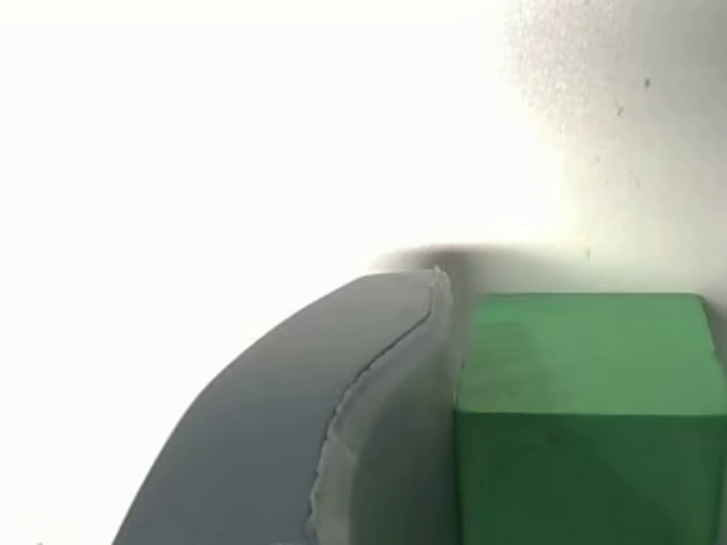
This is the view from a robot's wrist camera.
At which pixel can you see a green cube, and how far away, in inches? (586, 445), 4.3 inches
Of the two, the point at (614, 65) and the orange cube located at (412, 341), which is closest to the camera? Orange cube not found
